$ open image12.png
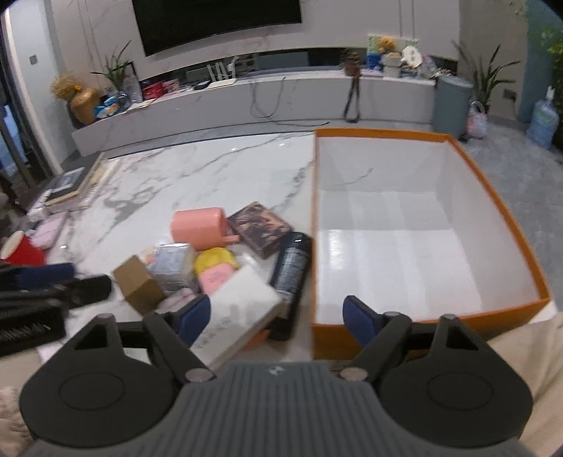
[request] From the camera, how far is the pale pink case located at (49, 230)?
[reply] 46.2 cm.
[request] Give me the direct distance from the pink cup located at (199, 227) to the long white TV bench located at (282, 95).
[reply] 151.8 cm.
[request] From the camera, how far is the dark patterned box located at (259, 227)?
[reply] 35.7 cm.
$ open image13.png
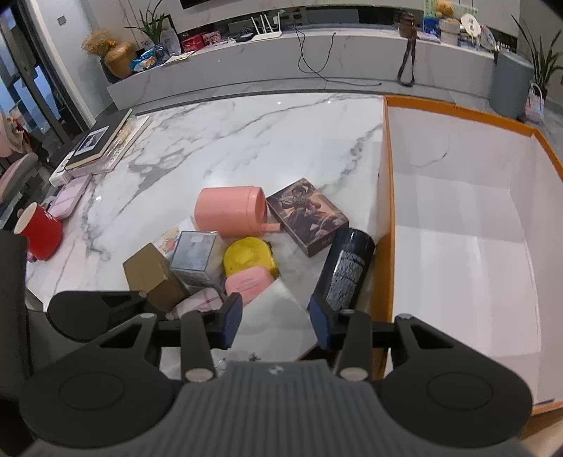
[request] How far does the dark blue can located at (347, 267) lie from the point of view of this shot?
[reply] 23.0 cm.
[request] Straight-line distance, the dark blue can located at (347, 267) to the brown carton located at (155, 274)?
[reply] 18.0 cm.
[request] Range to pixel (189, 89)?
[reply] 173.4 cm.
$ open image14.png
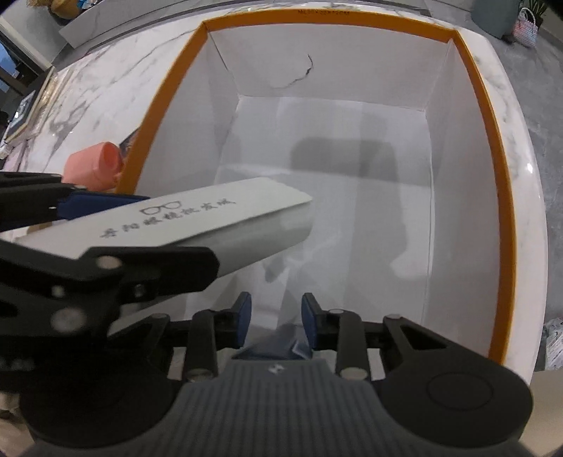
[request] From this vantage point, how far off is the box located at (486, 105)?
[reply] 10.6 cm.
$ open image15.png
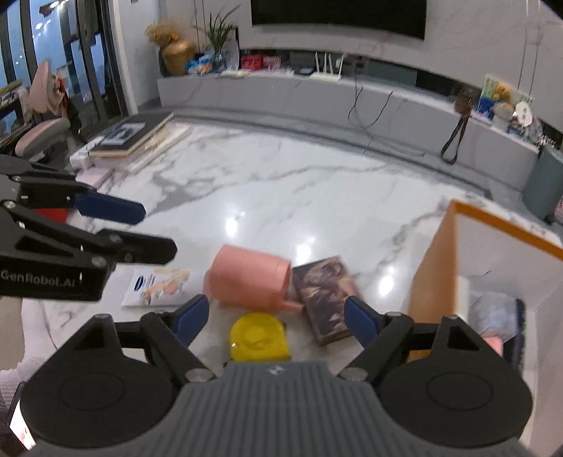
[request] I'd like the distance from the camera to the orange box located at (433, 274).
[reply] 20.2 cm.
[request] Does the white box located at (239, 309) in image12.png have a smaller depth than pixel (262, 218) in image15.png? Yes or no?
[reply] Yes.
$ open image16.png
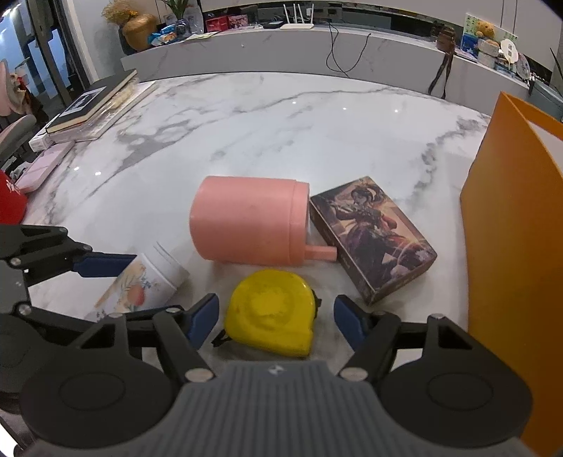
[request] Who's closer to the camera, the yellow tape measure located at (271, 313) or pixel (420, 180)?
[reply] The yellow tape measure located at (271, 313).
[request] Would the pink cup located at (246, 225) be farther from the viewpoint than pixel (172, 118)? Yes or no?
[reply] No.
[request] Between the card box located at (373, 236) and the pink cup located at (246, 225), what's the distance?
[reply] 8.3 cm.
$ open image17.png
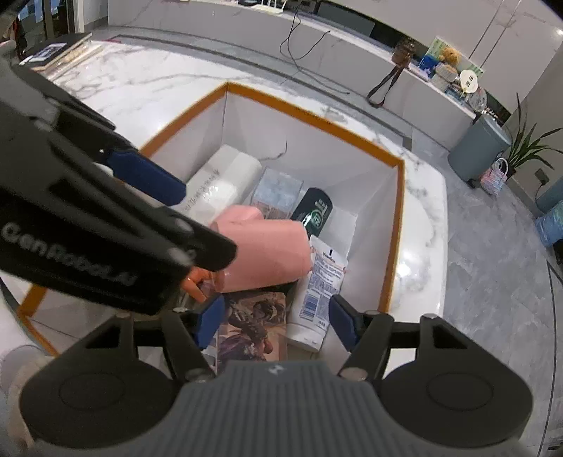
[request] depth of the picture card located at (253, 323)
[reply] 20.4 cm.
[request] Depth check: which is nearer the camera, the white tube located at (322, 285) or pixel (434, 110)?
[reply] The white tube located at (322, 285).
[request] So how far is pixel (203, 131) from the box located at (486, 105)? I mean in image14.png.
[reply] 21.4 cm.
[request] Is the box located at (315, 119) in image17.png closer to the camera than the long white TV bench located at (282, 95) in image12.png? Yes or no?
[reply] Yes.
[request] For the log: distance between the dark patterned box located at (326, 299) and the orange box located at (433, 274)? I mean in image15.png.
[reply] 10.6 cm.
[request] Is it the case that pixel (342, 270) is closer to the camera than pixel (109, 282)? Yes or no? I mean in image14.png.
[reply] No.
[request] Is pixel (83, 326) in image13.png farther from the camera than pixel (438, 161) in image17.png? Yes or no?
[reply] No.
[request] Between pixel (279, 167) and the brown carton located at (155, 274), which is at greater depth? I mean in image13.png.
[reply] Pixel (279, 167).
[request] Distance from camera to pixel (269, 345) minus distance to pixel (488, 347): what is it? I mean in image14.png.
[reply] 11.5 cm.
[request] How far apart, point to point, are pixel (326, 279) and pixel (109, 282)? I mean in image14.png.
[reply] 16.9 cm.
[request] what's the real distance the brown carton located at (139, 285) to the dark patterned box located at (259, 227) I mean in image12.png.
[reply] 17.4 cm.
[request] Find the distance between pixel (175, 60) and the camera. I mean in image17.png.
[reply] 47.3 cm.
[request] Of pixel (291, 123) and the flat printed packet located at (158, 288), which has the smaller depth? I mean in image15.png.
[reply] The flat printed packet located at (158, 288).
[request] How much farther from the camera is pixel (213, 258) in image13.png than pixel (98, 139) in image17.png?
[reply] 15.0 cm.
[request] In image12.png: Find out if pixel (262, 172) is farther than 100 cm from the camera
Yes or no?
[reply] No.
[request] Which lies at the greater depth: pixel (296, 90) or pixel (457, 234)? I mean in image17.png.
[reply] Pixel (296, 90).
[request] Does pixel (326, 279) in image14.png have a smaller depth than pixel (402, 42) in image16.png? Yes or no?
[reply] Yes.
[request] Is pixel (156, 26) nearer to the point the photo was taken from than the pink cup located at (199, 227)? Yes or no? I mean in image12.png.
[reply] No.
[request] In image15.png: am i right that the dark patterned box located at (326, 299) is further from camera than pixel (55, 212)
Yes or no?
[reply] No.
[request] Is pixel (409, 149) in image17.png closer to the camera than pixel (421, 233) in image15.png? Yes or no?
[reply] No.
